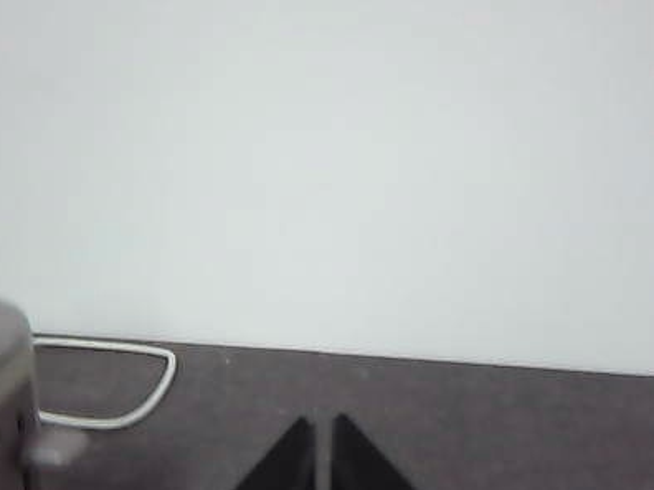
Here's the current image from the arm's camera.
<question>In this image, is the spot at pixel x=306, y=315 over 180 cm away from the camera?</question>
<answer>No.</answer>
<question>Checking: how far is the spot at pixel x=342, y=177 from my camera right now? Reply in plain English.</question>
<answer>Looks like 71.2 cm.</answer>
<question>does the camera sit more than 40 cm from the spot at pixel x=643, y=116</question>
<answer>Yes.</answer>
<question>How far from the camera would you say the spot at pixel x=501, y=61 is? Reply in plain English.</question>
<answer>That's 66.6 cm.</answer>
